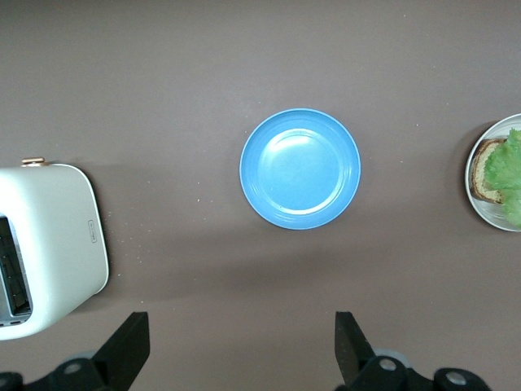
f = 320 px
Looking through the wrist camera, on which side of the gripper would you find the toaster: left or right? -> left
Does a rightward nudge carry the toaster away from the centre or toward the centre of the image? -> toward the centre
